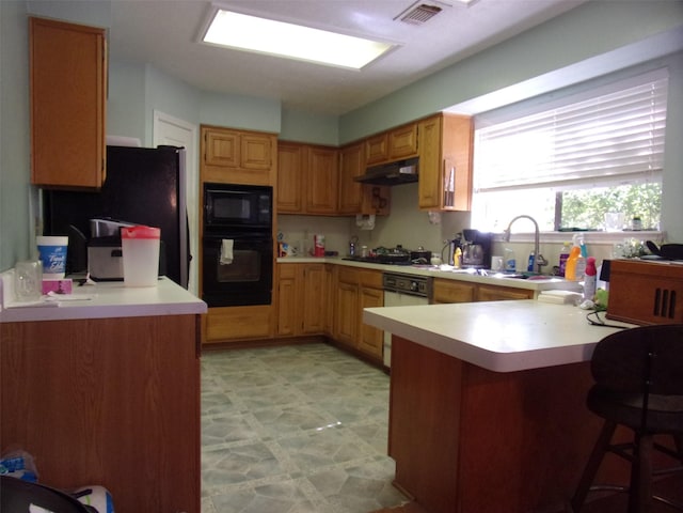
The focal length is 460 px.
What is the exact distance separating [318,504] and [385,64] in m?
3.08

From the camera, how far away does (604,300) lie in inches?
83.3

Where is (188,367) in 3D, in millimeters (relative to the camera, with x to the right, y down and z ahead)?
(-524, 378, 1563)

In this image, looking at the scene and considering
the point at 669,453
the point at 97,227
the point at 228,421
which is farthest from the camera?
the point at 228,421

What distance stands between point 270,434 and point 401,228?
266 cm

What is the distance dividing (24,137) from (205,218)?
2479 millimetres

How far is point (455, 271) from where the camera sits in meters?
3.25

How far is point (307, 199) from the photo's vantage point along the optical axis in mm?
5141

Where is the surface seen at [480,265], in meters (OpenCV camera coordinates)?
(1.09, 0.07, 3.57)

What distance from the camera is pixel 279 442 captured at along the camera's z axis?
2.54 meters

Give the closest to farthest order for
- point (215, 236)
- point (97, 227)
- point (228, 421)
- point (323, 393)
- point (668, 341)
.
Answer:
point (668, 341) → point (97, 227) → point (228, 421) → point (323, 393) → point (215, 236)

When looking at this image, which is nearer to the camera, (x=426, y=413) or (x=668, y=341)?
(x=668, y=341)

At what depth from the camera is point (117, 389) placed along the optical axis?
1.49 metres

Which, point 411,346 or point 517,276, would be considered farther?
point 517,276

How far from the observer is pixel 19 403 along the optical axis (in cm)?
139

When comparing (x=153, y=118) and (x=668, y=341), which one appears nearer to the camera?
(x=668, y=341)

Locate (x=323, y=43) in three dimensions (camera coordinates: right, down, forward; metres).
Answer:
(-0.13, -1.62, 3.47)

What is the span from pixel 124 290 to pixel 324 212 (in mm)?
3485

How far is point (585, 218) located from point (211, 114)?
342 centimetres

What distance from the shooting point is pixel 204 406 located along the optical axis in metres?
3.04

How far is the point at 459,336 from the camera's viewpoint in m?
1.45

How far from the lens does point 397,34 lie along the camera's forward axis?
305cm

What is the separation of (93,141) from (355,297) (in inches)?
107
